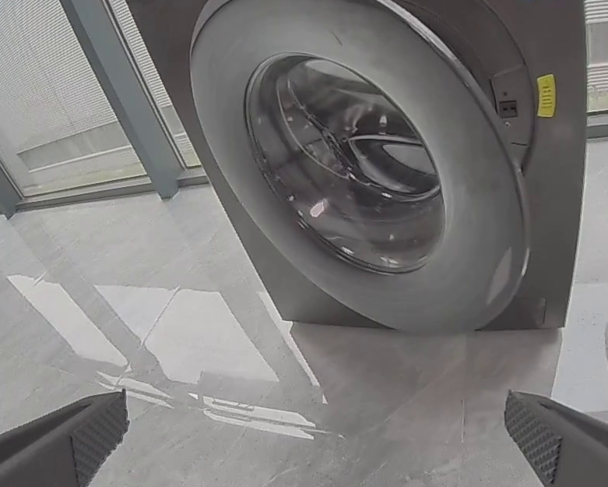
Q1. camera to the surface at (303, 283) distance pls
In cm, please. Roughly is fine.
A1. I'd estimate 81 centimetres.

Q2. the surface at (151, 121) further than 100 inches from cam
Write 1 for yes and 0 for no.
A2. 0

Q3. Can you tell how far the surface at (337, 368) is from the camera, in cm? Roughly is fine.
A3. Roughly 81 centimetres.

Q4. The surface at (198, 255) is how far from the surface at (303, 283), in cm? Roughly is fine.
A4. roughly 57 centimetres

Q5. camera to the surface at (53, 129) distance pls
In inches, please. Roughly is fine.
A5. About 72 inches from the camera.

